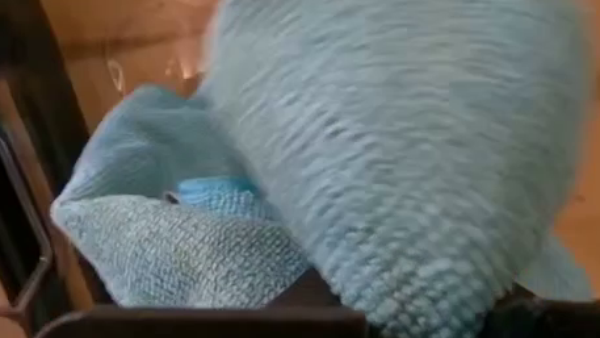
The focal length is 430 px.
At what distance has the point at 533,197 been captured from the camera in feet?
0.21

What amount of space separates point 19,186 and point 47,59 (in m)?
0.07

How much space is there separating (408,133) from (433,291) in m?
0.02

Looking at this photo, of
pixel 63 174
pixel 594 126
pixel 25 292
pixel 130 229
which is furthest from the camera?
pixel 25 292

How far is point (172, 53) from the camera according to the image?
23.5 centimetres

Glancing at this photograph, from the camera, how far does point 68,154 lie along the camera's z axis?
0.26 metres

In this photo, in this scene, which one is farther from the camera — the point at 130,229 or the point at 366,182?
the point at 130,229

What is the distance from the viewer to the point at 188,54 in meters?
0.23

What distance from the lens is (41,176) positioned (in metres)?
0.25

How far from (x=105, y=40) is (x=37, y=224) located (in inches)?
4.46

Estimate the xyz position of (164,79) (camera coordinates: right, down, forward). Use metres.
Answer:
(-0.073, -0.049, 0.241)

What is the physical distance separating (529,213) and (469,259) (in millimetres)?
14

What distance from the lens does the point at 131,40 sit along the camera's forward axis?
23.9 cm

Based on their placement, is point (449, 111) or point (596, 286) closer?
point (449, 111)

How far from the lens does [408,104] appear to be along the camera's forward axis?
0.215 ft

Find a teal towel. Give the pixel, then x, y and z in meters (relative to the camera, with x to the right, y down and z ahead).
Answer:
[410, 134], at (0.017, -0.005, 0.064)

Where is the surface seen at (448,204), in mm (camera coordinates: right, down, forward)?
(22, 5, 60)

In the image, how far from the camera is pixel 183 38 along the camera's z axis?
0.760ft
